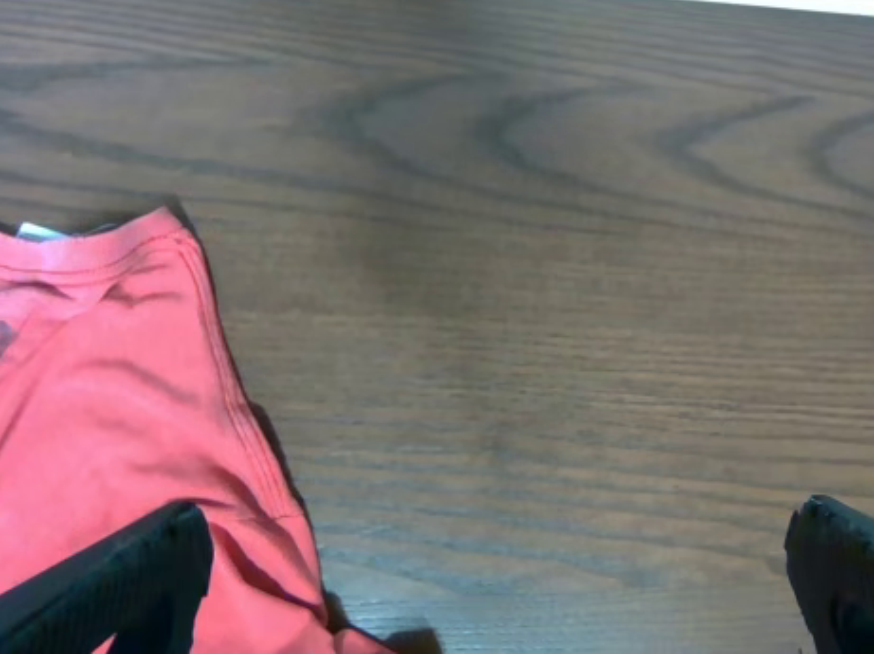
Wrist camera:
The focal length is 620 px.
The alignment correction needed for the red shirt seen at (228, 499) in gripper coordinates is 13cm to the left and 14cm down.
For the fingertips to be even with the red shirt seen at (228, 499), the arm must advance 15cm.
